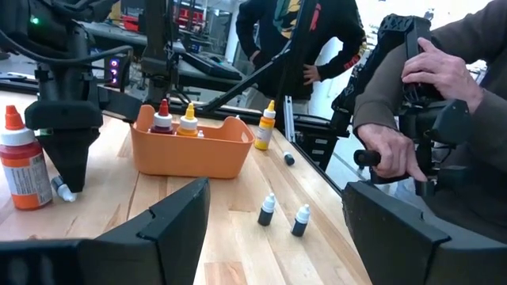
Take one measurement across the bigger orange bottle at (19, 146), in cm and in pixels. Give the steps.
Physical span ≈ 12.8 cm
Opposite edges: (9, 105), (35, 209)
Apparent span = √((35 − 9)² + (209 − 105)²) = 107 px
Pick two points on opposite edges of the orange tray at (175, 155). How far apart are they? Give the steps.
Physical span ≈ 18.8 cm
Opposite edges: (131, 137), (247, 154)
Apparent span = √((247 − 131)² + (154 − 137)²) = 117 px
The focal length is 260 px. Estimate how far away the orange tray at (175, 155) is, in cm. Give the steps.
Depth = focal length × physical span / apparent span = 260 × 18.8 / 117 = 41.8 cm
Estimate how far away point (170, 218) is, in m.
0.068
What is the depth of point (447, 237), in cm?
6.1
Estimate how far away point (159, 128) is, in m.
0.443
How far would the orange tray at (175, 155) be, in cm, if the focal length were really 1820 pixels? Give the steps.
Depth = focal length × physical span / apparent span = 1820 × 18.8 / 117 = 292.4 cm
